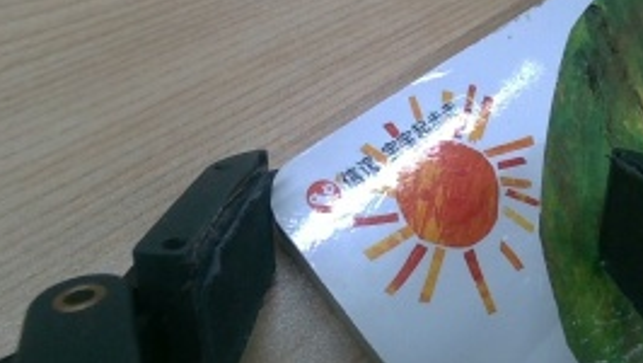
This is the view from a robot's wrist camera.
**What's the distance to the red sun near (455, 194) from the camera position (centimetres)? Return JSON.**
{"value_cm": 9.8}

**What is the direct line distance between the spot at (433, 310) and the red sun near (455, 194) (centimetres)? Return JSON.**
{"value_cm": 2.2}

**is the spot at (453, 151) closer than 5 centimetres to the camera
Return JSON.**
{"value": false}

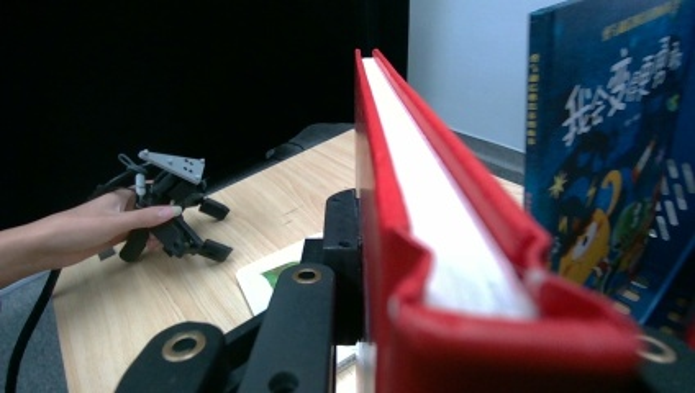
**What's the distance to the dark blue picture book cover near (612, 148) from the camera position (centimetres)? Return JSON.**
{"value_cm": 24.7}

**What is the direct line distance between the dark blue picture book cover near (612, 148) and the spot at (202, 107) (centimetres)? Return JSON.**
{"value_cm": 146.8}

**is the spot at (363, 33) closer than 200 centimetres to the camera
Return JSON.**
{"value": true}

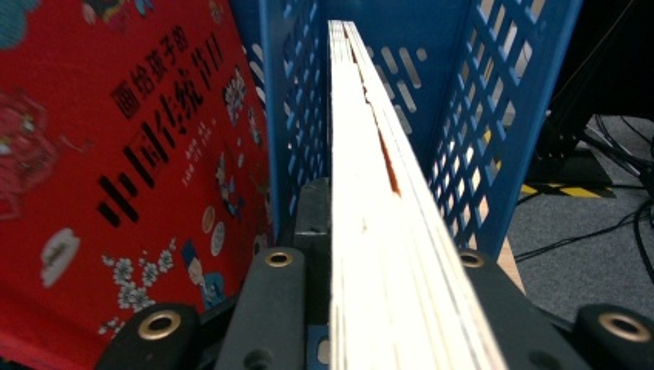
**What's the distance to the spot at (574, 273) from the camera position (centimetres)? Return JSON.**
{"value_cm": 90.1}

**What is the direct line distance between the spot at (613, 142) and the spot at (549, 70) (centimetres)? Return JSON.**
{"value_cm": 155.6}

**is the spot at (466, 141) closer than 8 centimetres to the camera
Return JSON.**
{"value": false}

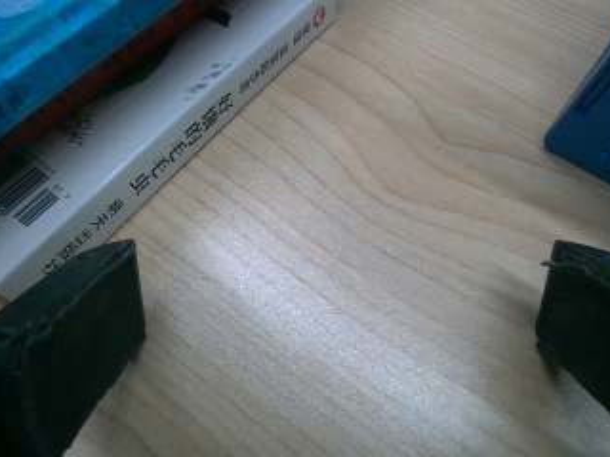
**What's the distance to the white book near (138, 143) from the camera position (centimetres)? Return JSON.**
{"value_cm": 10.4}

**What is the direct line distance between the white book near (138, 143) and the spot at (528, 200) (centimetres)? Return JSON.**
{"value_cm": 10.6}

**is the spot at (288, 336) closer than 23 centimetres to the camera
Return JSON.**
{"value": true}

